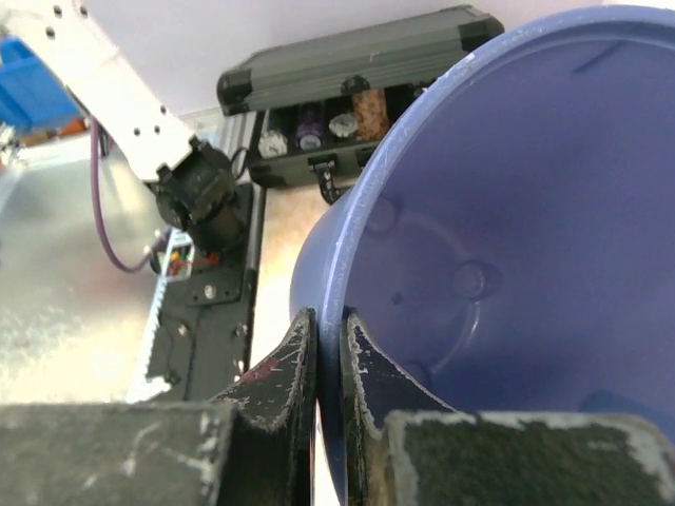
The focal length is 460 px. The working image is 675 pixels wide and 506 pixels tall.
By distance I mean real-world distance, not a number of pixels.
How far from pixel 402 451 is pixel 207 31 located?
30.07 inches

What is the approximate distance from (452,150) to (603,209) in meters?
0.09

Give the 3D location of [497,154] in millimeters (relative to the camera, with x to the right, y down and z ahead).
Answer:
(70, -43, 200)

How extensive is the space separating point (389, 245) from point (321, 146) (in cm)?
40.7

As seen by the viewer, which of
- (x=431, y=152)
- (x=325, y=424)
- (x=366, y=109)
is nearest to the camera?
(x=325, y=424)

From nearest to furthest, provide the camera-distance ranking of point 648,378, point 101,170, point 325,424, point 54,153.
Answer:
point 325,424 → point 648,378 → point 101,170 → point 54,153

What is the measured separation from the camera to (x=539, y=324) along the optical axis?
23.2 centimetres

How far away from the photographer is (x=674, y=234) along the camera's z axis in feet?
0.69

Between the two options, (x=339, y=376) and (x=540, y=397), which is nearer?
(x=339, y=376)

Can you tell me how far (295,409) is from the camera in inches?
2.80

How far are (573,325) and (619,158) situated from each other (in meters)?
0.08

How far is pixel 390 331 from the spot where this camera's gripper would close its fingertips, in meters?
0.07

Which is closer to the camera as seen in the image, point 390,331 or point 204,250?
point 390,331

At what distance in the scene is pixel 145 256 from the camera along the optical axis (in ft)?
1.99

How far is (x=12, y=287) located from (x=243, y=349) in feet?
1.28

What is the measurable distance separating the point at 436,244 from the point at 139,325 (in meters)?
0.44

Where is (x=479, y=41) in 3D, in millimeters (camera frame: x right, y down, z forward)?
(152, -226, 484)

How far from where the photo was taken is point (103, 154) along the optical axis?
79.7cm

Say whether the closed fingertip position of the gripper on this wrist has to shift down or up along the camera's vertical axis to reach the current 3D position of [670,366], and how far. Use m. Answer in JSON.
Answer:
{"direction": "down", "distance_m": 0.032}

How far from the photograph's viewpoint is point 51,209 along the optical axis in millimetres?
737

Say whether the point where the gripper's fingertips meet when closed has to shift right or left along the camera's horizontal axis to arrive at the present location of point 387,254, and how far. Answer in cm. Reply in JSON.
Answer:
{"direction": "right", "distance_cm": 2.4}

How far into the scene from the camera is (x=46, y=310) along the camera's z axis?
0.60 m

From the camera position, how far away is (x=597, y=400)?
0.22m

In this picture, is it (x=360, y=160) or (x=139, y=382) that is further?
(x=360, y=160)

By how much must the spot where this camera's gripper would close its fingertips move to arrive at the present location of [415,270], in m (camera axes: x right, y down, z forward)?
(0.039, -0.013, 0.070)

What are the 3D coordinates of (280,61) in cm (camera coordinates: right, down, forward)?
(-6.6, -22.1, 52.9)

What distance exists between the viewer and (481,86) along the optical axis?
17.0 centimetres
